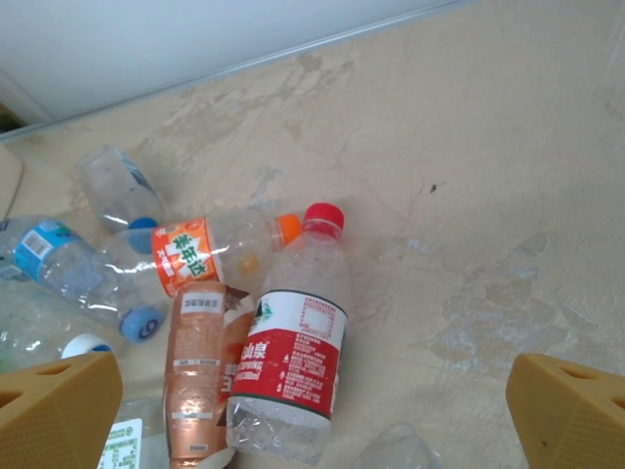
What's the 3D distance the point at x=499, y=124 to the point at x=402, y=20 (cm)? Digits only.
21.4
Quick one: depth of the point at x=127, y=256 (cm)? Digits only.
28.2
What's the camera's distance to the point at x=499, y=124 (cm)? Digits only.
33.5
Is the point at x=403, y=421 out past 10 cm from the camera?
yes
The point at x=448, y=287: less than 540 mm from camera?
yes
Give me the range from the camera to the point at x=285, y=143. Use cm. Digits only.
41.0
